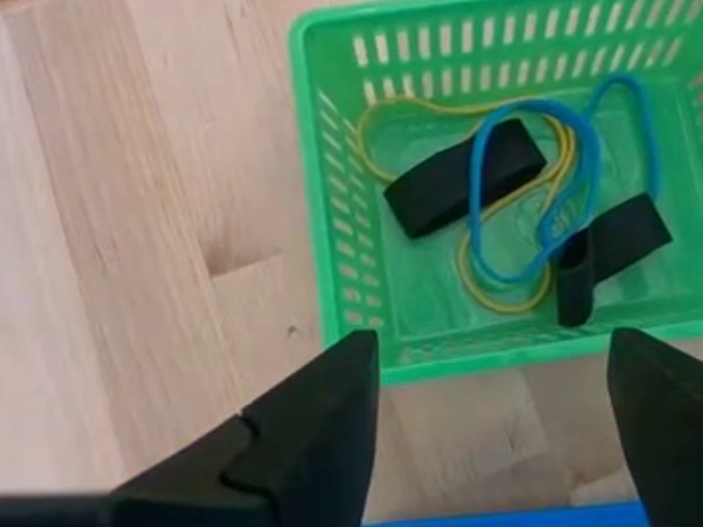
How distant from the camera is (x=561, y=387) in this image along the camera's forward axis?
0.743 ft

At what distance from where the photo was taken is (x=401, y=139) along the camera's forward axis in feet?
0.807

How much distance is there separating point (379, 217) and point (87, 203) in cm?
11.1

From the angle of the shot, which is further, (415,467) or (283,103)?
(283,103)

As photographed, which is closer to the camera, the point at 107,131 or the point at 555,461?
the point at 555,461

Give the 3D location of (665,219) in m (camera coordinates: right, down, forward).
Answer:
(0.117, -0.016, 0.229)

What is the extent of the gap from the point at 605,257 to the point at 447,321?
6.0 centimetres

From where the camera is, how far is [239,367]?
0.242 meters

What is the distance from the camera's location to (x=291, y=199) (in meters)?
0.251

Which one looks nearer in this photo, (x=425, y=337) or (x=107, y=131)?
(x=425, y=337)

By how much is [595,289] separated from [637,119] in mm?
69

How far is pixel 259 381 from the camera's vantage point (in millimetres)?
241

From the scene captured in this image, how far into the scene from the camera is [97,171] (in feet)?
0.861

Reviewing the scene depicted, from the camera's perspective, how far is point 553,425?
22.5 cm

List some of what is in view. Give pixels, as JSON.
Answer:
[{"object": "thin blue band", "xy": [549, 153]}, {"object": "thin yellow band", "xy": [453, 109]}]

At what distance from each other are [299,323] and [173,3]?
0.140 metres

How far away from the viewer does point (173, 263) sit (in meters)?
0.252

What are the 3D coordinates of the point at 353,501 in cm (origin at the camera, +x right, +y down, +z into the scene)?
(0.1, 3.1, 8.7)
